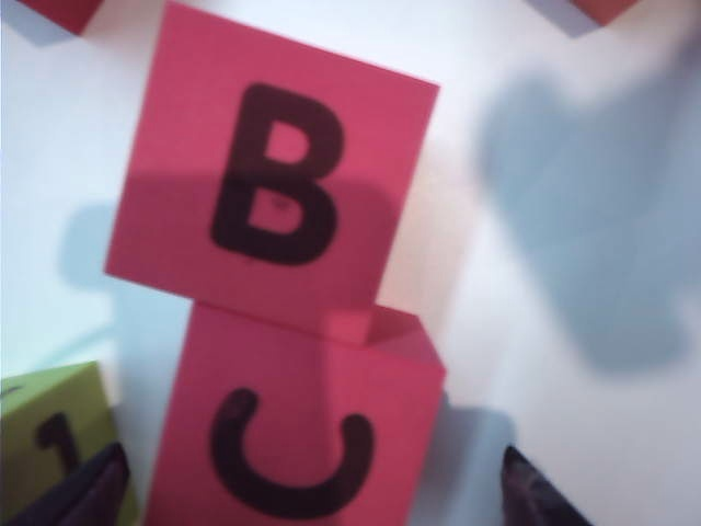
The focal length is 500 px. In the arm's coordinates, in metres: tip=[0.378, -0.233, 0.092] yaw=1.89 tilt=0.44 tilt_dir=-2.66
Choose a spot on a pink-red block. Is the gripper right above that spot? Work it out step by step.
Pink-red block: pixel (292, 427)
Where the gripper would land: (313, 458)
Offset right in the image ~ -0.004 m
Offset up in the image ~ 0.007 m
Image right, in the arm's axes = (cos(yaw), sin(yaw)) = (cos(1.89), sin(1.89)) = (-0.314, 0.949)
Image up, in the arm's axes = (-sin(yaw), cos(yaw)) = (-0.949, -0.314)
Move = offset right * image right + offset up * image up = -0.004 * (-0.314, 0.949) + 0.007 * (-0.949, -0.314) = (-0.005, -0.006) m
Target = tip + move = (0.378, -0.233) + (-0.005, -0.006) = (0.373, -0.239) m
Distance to move = sqrt((-0.005)**2 + (-0.006)**2) = 0.008 m
Lined up (within 0.02 m)? 0.008 < 0.02, so yes
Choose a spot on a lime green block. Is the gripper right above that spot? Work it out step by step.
Lime green block: pixel (57, 422)
Where the gripper would land: (313, 458)
Offset right in the image ~ -0.069 m
Offset up in the image ~ -0.006 m (as if seen from straight overhead; perspective puts the point's pixel above the landing spot)
Image right, in the arm's axes = (cos(yaw), sin(yaw)) = (cos(1.89), sin(1.89)) = (-0.314, 0.949)
Image up, in the arm's axes = (-sin(yaw), cos(yaw)) = (-0.949, -0.314)
Move = offset right * image right + offset up * image up = -0.069 * (-0.314, 0.949) + (-0.006) * (-0.949, -0.314) = (0.027, -0.064) m
Target = tip + move = (0.378, -0.233) + (0.027, -0.064) = (0.405, -0.297) m
Distance to move = sqrt(0.027**2 + (-0.064)**2) = 0.069 m
Lined up (within 0.02 m)? 0.069 >= 0.02, so no
